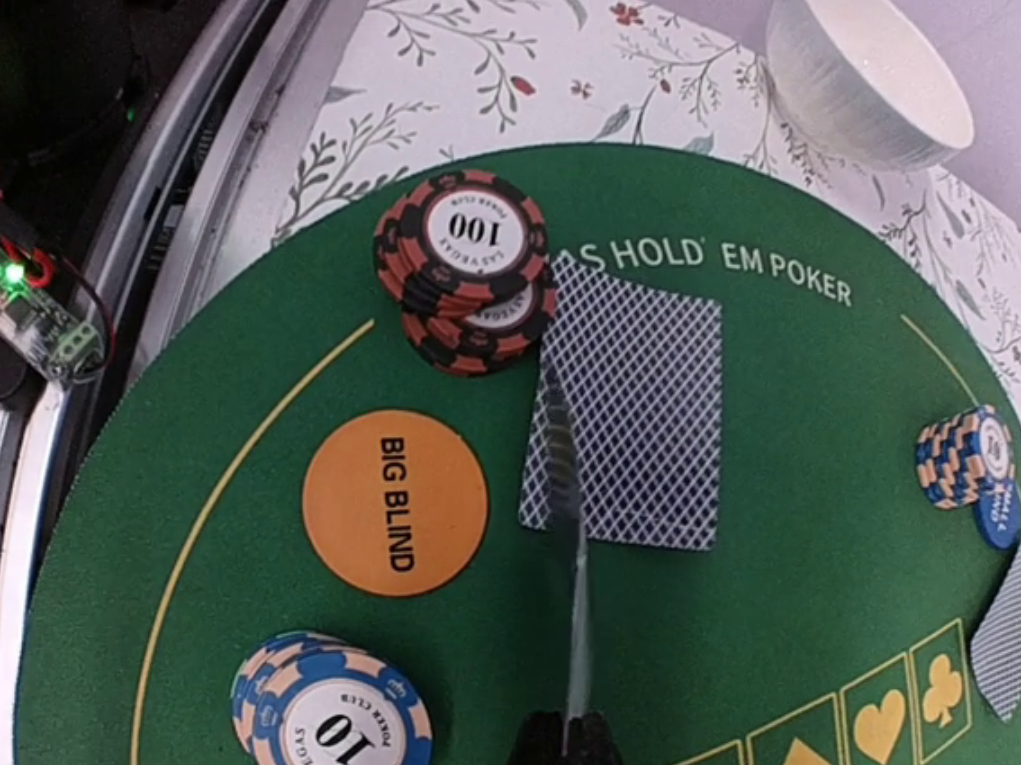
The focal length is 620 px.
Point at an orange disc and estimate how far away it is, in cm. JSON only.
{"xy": [397, 486], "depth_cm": 15.3}
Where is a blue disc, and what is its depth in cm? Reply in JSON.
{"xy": [996, 510], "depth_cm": 25.1}
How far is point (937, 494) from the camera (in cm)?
23.3
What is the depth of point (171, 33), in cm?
15.6
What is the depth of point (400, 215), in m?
0.148
